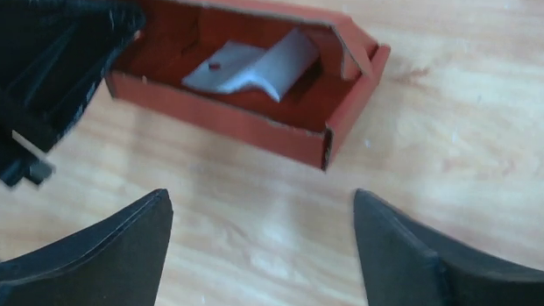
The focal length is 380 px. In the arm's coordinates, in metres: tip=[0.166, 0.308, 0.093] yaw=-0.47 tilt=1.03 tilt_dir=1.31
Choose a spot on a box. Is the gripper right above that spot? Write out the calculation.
Box: pixel (294, 117)
Spot straight below the gripper: (298, 200)
Offset right in the image: about 0.011 m
Offset up in the image: about 0.039 m
Image right, in the arm's axes = (cos(yaw), sin(yaw)) = (cos(-0.47), sin(-0.47)) = (0.892, -0.453)
Image up, in the arm's axes = (-sin(yaw), cos(yaw)) = (0.453, 0.892)
Move = offset right * image right + offset up * image up = 0.011 * (0.892, -0.453) + 0.039 * (0.453, 0.892) = (0.027, 0.030) m
New position = tip + move = (0.166, 0.308) + (0.027, 0.030) = (0.193, 0.338) m
Length of the move = sqrt(0.027^2 + 0.030^2) = 0.040 m
Lined up (within 0.02 m)? 0.040 >= 0.02, so no
